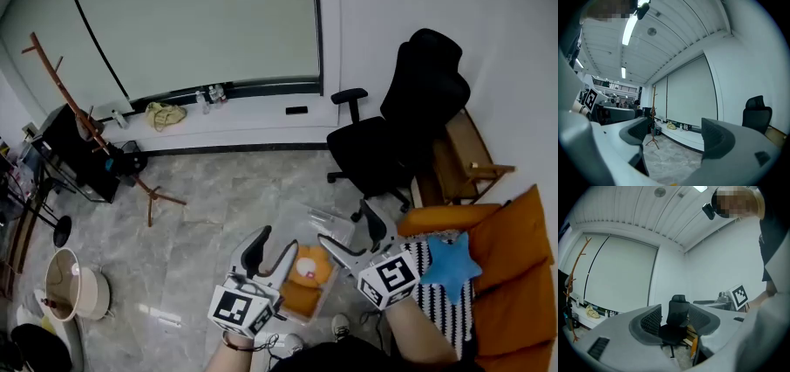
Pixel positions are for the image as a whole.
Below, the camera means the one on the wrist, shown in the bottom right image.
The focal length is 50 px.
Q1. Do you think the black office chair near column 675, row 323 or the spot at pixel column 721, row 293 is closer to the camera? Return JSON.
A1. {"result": "spot at pixel column 721, row 293"}

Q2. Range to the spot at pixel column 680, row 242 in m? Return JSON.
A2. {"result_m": 1.80}

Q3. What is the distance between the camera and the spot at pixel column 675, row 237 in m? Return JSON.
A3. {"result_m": 1.58}

